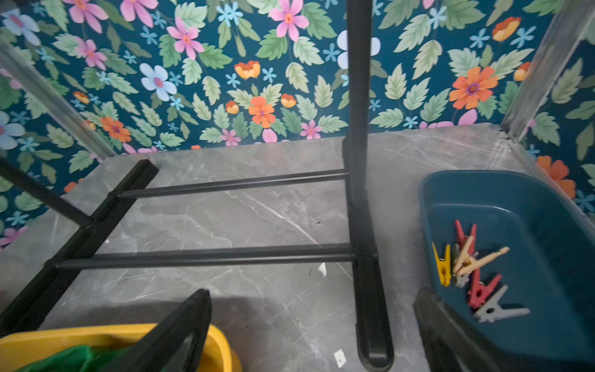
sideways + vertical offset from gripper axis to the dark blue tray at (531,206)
You'd move 31.4 cm to the right and 7.3 cm down.
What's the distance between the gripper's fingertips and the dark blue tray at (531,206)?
Something like 37.4 cm.
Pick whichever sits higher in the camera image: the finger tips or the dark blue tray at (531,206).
In the camera image, the dark blue tray at (531,206) appears higher than the finger tips.
